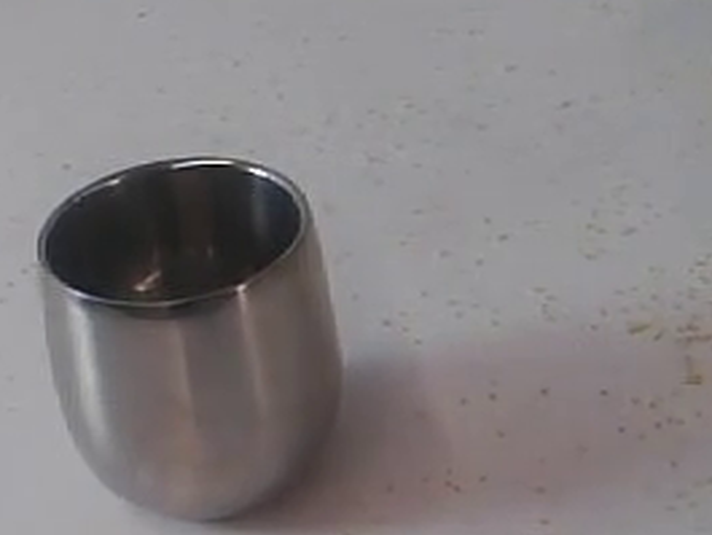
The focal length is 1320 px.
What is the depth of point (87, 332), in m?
0.31
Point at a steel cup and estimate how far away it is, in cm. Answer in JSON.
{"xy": [189, 340], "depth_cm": 30.5}
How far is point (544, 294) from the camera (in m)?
0.41
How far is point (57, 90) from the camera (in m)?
0.57
